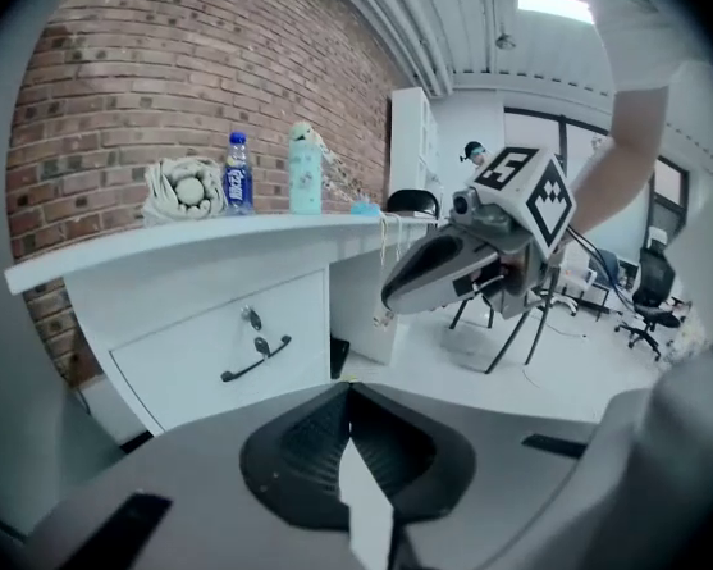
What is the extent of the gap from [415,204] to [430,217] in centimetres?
16.1

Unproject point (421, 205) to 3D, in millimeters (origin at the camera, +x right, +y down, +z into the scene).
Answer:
(522, -631, 1456)

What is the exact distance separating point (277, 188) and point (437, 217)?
118.3cm

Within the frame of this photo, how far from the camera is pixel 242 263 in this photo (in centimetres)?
18.5

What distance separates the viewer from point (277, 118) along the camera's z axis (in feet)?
2.122

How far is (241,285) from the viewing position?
0.191 metres

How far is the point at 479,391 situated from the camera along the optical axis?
781 millimetres

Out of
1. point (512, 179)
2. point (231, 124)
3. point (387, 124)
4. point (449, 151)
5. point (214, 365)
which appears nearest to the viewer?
point (512, 179)

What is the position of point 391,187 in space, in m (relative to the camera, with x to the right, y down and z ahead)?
(0.304, -0.842, 1.577)

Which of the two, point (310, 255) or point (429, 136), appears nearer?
point (310, 255)

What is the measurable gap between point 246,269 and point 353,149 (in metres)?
1.316

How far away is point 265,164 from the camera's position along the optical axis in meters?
0.678

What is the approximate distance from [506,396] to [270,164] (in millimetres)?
1503

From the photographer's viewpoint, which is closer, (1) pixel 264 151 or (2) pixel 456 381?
(1) pixel 264 151

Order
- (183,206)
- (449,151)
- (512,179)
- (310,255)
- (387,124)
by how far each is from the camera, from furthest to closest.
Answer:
(449,151)
(387,124)
(310,255)
(183,206)
(512,179)

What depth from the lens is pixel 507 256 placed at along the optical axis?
4.78 inches

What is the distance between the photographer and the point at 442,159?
7.260ft

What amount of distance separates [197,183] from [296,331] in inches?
9.46

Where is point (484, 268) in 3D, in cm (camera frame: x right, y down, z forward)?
(10.7, -1.4, 14.7)

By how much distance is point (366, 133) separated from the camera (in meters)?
1.230

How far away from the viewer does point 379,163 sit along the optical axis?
1.482 m

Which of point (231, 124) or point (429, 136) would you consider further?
point (429, 136)

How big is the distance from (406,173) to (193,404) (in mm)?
1804
